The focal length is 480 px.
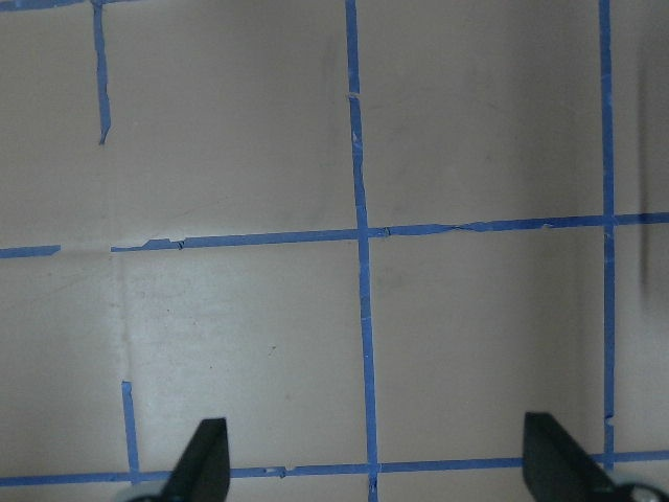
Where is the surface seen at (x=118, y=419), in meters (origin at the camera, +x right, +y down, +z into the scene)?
(-0.228, 0.177, 0.495)

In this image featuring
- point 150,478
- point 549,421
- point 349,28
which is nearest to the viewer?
point 549,421

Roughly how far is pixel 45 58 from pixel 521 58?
45.7 cm

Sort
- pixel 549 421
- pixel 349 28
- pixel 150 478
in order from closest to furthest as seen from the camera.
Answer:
1. pixel 549 421
2. pixel 349 28
3. pixel 150 478

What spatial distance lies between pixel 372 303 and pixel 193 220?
0.638 feet

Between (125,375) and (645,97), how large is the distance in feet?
1.891

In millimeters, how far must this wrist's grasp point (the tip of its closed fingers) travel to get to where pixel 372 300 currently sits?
318

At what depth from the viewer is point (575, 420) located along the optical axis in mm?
481

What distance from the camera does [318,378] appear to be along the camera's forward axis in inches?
19.10

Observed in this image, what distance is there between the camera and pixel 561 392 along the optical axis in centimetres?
47.9

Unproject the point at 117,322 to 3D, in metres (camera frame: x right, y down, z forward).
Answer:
(-0.225, 0.076, 0.486)

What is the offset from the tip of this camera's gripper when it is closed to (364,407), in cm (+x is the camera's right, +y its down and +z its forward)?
(1.3, 10.1, 32.7)

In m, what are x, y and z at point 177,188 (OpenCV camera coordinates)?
(-0.160, -0.058, 0.474)

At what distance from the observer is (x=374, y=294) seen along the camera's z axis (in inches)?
18.77

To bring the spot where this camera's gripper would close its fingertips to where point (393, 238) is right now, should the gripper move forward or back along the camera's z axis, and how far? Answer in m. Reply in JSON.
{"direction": "forward", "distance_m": 0.312}

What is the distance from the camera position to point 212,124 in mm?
467

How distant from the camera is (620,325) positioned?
1.550ft

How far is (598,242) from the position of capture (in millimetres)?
466

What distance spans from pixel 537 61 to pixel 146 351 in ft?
1.559

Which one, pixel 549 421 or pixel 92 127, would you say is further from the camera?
pixel 92 127

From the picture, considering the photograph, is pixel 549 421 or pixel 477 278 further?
pixel 477 278

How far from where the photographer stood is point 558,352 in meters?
0.476

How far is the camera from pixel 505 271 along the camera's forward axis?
0.471m

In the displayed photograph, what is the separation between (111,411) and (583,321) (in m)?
0.484

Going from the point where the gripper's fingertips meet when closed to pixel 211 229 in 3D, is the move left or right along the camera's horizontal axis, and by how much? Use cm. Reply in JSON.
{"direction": "left", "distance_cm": 13.8}

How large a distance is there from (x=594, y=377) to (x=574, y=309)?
0.072m

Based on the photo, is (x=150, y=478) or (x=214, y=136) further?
(x=150, y=478)
